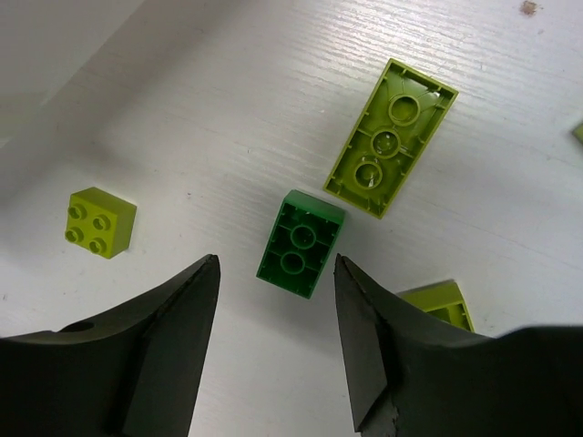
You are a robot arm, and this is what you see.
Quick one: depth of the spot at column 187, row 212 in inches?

8.5 inches

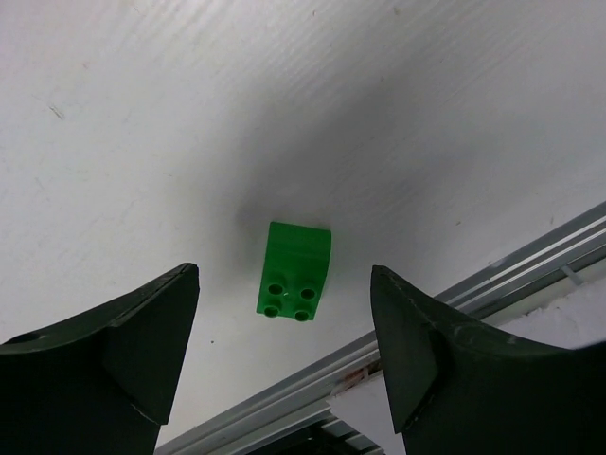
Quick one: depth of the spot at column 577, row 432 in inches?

1.7 inches

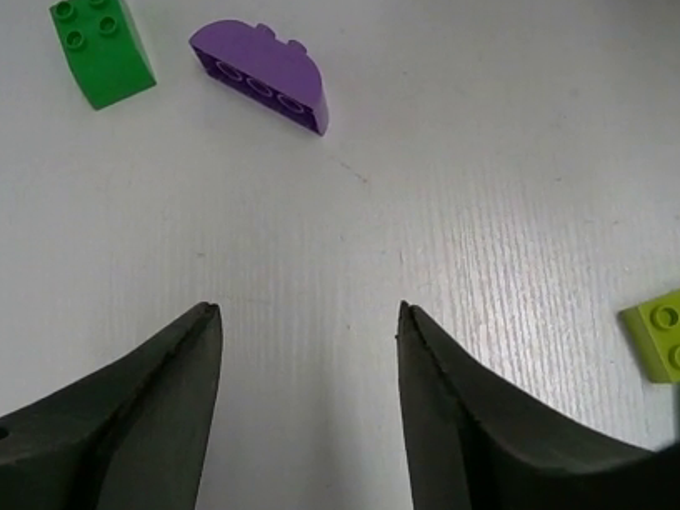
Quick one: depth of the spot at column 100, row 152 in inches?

11.8 inches

